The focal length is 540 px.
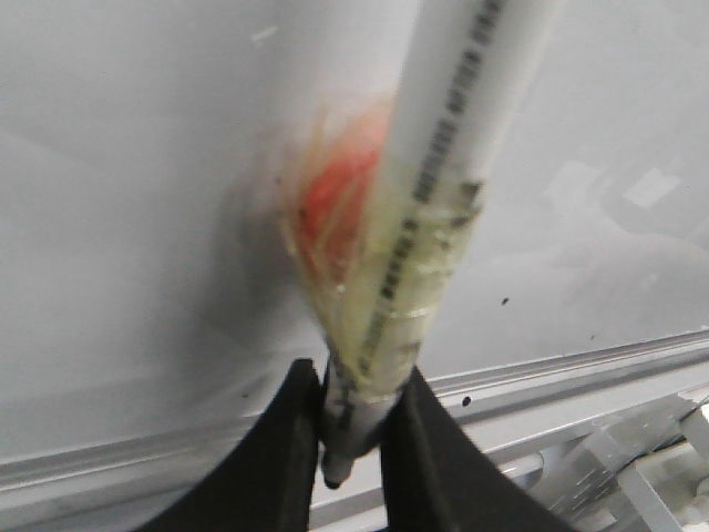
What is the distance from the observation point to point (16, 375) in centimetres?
8.9

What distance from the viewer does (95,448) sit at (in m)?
0.112

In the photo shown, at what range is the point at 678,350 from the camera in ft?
0.901

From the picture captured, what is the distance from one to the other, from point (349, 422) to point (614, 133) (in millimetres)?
81

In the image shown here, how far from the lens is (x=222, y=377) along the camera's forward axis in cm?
11.4

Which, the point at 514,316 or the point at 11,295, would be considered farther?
the point at 514,316

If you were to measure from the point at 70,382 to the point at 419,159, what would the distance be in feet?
0.238

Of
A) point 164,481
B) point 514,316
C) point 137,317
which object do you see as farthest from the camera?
point 514,316

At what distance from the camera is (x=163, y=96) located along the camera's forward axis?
0.068 m

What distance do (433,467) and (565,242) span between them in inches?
3.34

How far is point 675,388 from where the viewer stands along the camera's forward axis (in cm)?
32.8

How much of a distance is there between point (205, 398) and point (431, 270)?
0.064 m

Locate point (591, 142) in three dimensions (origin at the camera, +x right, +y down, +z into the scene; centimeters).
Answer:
(4.9, -2.1, 11.5)

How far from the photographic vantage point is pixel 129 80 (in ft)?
0.213

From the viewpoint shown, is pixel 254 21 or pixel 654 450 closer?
pixel 254 21

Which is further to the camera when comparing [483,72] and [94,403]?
[94,403]

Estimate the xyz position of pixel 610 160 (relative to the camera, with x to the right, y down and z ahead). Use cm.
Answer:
(5.7, -1.9, 12.4)

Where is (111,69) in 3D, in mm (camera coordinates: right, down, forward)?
(-28, -20, 63)

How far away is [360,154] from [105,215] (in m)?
0.040

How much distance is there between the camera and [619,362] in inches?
9.35

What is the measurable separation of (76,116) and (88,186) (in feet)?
0.034

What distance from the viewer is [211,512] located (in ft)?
0.207

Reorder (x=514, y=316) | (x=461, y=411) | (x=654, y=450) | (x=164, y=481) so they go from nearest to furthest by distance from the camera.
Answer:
(x=164, y=481), (x=514, y=316), (x=461, y=411), (x=654, y=450)
